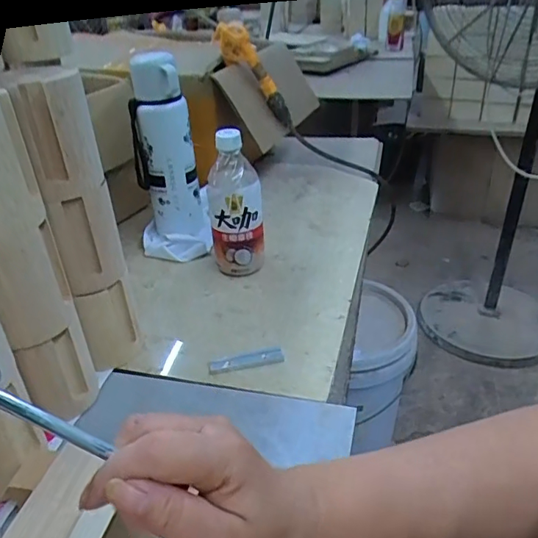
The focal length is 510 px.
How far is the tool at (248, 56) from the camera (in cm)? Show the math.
Edges: (231, 22), (289, 130)
Actual size across the line of sight ≈ 19.7 cm
Apparent size = √((289 - 231)² + (130 - 22)²) = 123 px
Depth = focal length × actual size / apparent size = 510 × 19.7 / 123 = 81.7 cm
